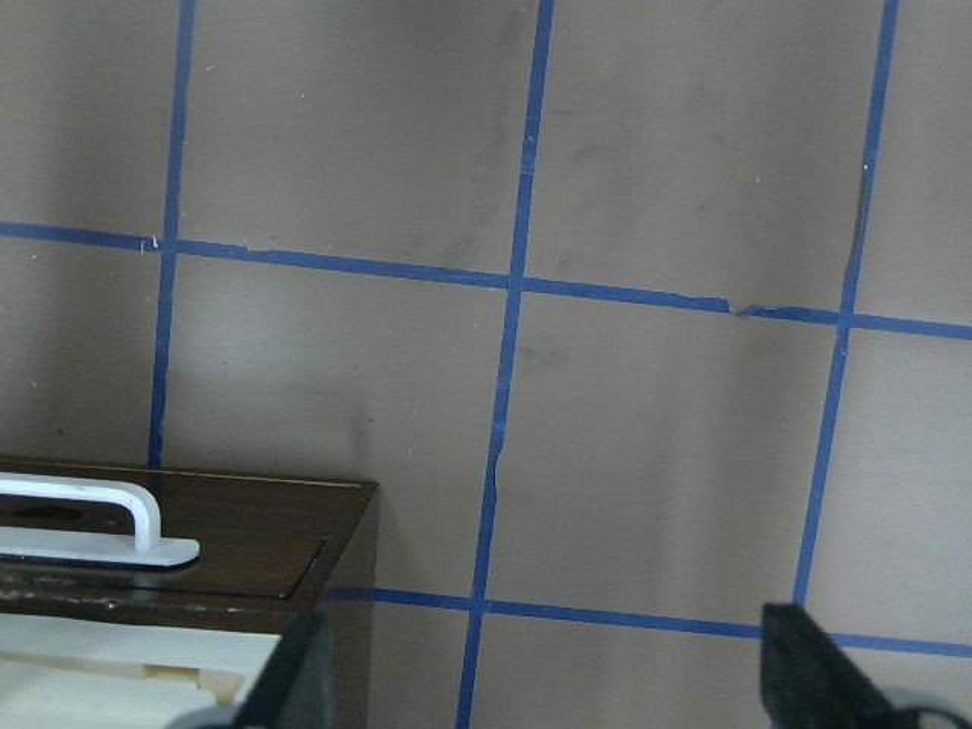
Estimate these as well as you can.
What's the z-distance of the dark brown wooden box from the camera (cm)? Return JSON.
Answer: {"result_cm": 38.7}
